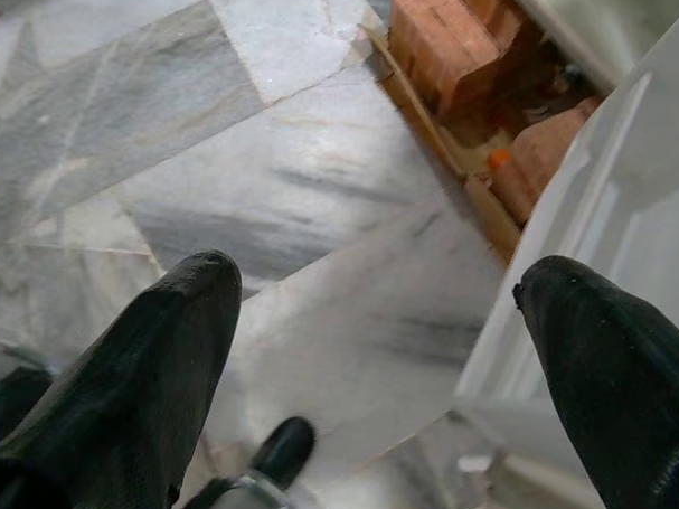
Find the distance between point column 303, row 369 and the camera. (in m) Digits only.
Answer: 0.698
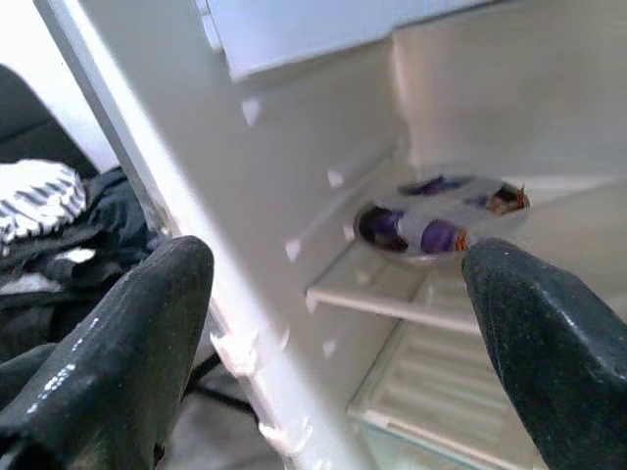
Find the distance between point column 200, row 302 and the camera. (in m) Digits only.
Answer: 0.090
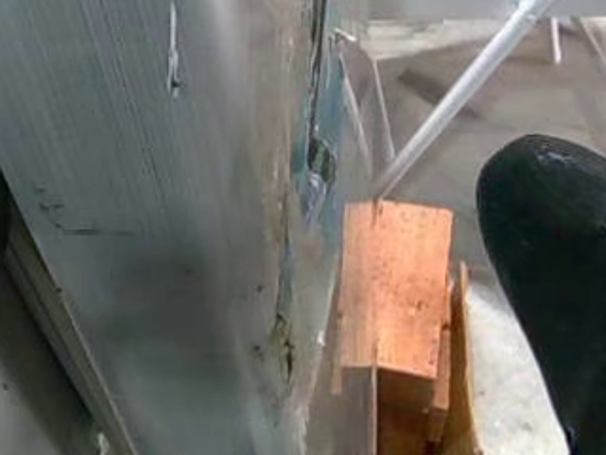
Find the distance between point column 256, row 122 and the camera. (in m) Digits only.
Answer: 0.088
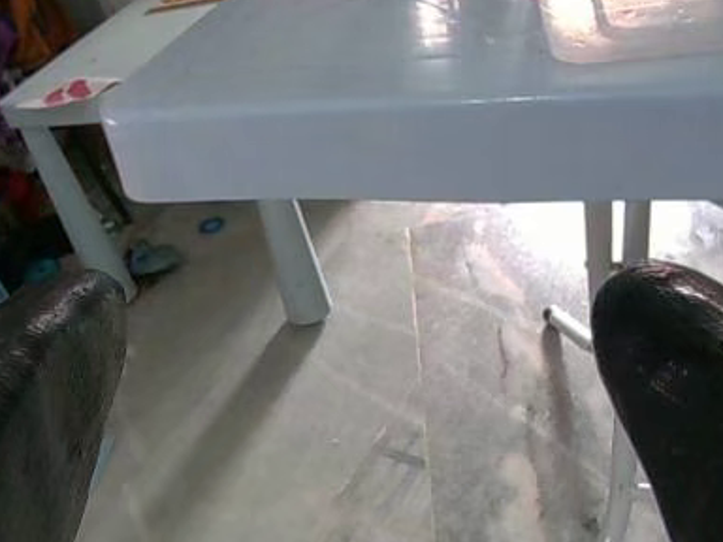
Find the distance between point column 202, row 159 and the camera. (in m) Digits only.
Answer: 0.322
